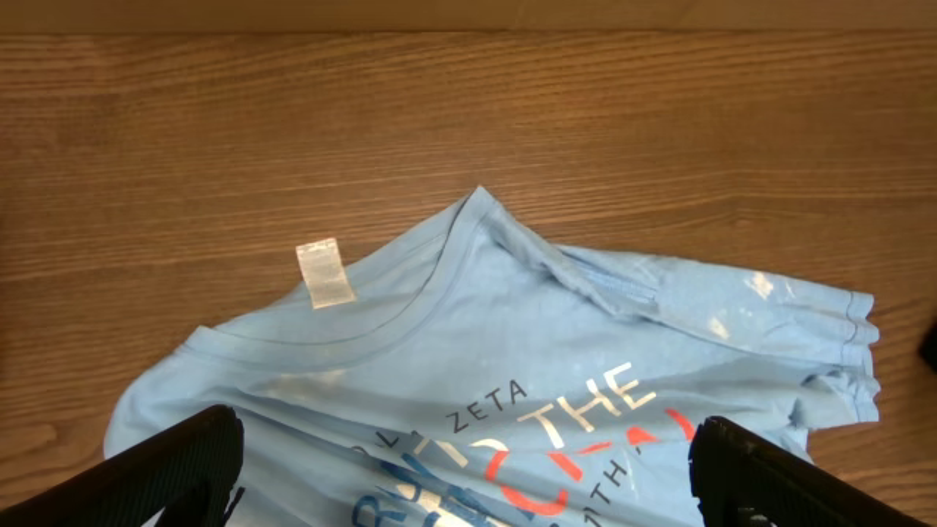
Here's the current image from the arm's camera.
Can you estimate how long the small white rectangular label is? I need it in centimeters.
4.5
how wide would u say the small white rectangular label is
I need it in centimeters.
2.6
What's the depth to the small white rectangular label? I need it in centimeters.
31.7
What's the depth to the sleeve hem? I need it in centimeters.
37.6
